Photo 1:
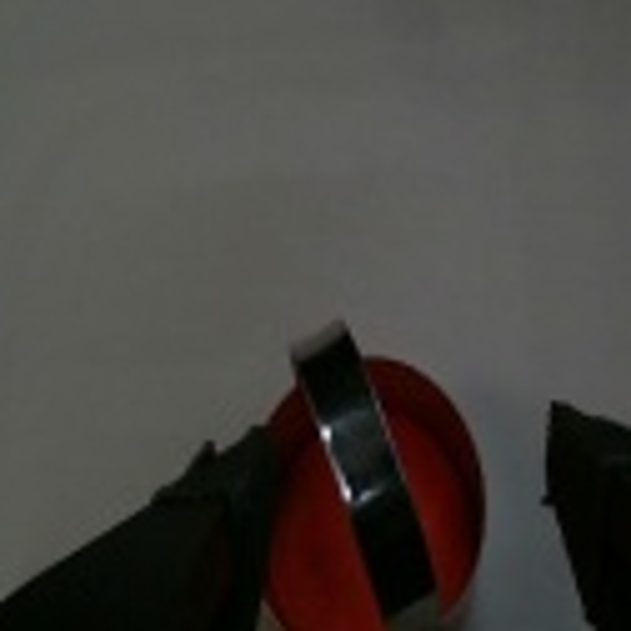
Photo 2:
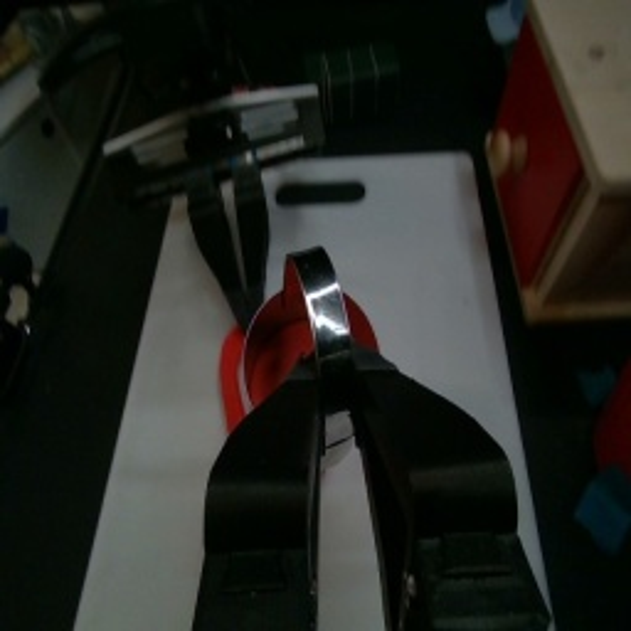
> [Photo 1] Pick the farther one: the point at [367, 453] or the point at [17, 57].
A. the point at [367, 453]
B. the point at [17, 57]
B
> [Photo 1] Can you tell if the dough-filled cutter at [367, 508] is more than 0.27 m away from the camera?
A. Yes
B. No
B
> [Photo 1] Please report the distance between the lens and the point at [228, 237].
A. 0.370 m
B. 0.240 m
B
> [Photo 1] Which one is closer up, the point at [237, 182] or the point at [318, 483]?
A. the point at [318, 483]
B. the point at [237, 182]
A
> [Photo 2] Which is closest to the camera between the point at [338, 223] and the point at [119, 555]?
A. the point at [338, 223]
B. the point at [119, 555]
B
